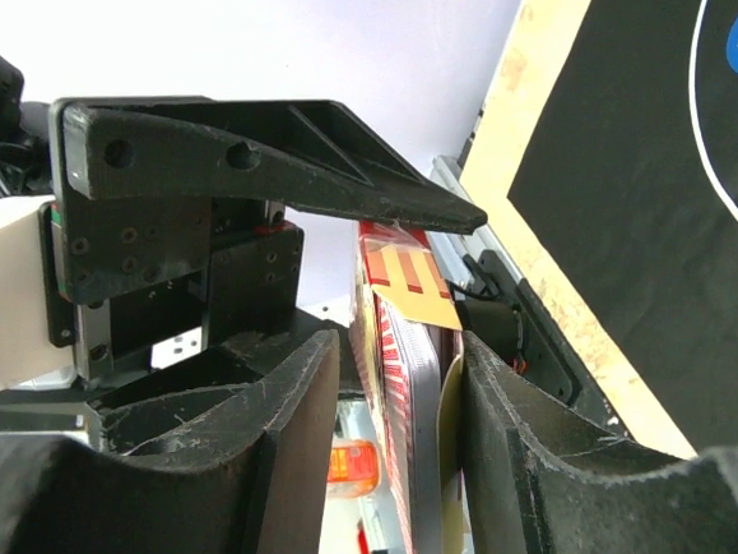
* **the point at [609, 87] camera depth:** 43.5 cm
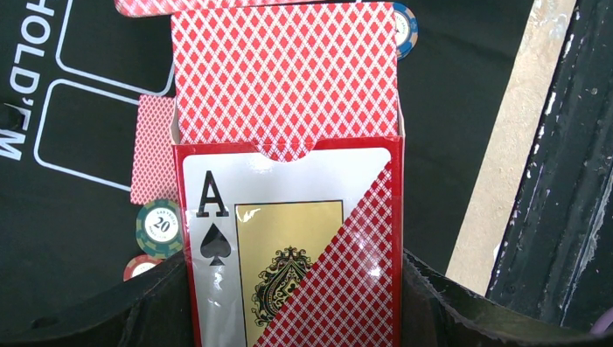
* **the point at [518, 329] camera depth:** 6.5 cm
